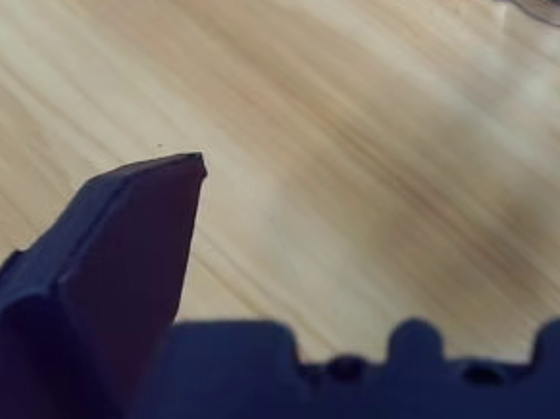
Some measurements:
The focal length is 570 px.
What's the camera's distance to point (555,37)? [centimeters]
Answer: 25.1 cm
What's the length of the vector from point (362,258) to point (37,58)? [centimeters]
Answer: 19.9 cm
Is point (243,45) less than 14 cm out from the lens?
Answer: no
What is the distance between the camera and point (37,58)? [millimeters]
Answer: 325 mm
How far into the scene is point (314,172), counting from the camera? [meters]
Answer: 0.271 m
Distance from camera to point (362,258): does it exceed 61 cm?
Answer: no
